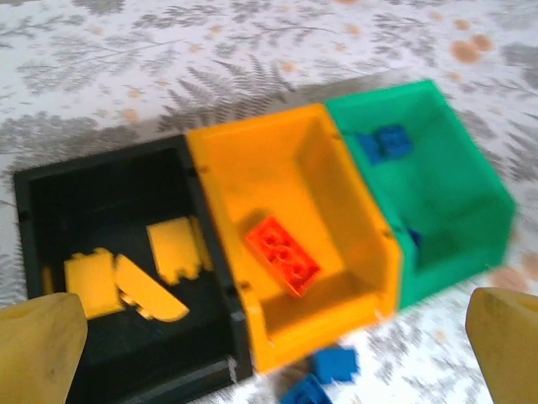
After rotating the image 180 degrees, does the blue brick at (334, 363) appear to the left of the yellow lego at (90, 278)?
yes
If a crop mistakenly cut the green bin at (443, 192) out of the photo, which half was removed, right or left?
right
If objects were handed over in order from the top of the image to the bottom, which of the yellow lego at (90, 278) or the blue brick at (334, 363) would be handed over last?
the blue brick
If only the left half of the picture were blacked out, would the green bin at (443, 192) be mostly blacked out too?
no
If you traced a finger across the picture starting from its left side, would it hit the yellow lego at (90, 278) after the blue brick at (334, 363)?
no
